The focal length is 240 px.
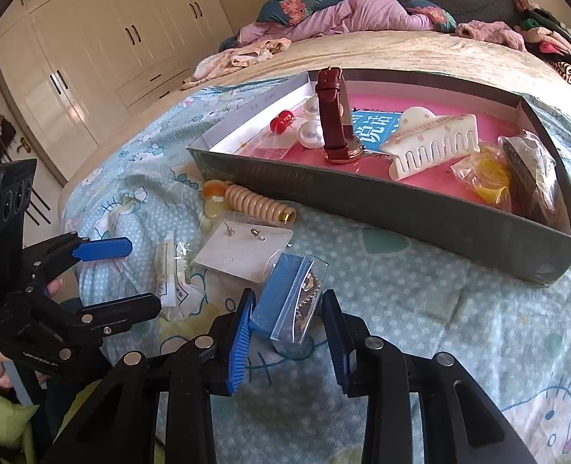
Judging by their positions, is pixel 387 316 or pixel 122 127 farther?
pixel 122 127

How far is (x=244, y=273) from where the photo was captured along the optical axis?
0.137 meters

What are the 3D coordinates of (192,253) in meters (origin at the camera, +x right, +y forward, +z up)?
(-0.070, 0.173, -0.016)

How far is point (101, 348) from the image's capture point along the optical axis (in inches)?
5.74

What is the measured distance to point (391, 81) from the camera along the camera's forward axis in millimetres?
240

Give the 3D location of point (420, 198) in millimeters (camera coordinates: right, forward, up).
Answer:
(62, 99, 16)

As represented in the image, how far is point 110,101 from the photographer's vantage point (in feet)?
4.603

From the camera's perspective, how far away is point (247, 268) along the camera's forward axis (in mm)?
138

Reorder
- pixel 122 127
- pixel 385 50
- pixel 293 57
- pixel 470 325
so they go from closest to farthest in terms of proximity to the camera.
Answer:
pixel 470 325 < pixel 385 50 < pixel 293 57 < pixel 122 127

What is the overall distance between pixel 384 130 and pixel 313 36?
1378 millimetres

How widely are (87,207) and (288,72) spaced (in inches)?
20.13

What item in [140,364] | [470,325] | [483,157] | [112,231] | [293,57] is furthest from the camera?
[293,57]

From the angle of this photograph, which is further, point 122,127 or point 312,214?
point 122,127

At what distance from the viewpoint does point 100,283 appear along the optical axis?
0.636 feet

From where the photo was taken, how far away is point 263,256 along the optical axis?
139 mm

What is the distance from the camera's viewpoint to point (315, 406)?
88mm

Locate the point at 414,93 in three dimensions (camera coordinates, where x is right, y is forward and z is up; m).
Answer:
(0.157, 0.231, 0.170)

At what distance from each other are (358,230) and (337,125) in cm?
7.2

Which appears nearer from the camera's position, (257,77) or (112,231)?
(112,231)

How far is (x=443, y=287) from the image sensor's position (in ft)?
0.346

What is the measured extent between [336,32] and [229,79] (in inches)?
34.88

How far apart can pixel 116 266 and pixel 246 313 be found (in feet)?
0.597

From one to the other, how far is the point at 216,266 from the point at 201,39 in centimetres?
279.9
